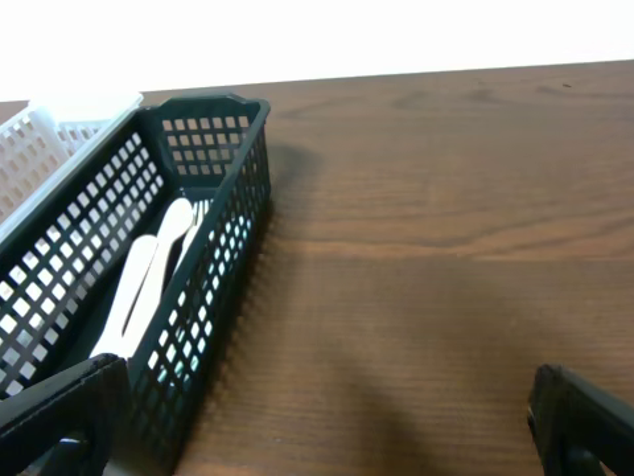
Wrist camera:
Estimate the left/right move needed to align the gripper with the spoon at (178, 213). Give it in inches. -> 5 inches to the left
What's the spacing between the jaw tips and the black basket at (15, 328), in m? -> 0.25 metres
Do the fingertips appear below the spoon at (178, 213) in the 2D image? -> yes
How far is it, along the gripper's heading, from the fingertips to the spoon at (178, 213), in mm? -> 279 millimetres
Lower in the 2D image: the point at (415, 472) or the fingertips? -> the point at (415, 472)
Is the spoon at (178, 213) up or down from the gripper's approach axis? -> down
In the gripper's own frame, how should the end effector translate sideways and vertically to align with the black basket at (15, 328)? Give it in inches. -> 7 inches to the left; 3 inches down
